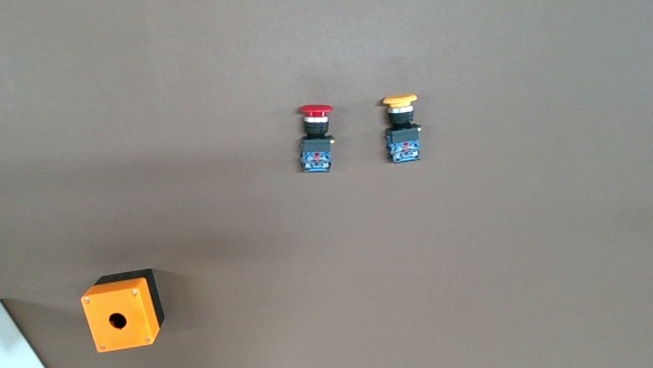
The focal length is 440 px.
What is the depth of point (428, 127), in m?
0.55
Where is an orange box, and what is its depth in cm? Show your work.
Pixel: (123, 312)
Edge pixels: (86, 317), (160, 304)
Span in the image = √((160 - 86)² + (317 - 304)²) = 75 px
Actual span ≈ 9.0 cm
Distance = focal length · actual span / span in the image = 440 · 9.0 / 75 = 52.8 cm
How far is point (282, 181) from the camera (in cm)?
56.2
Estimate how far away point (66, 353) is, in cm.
61.7
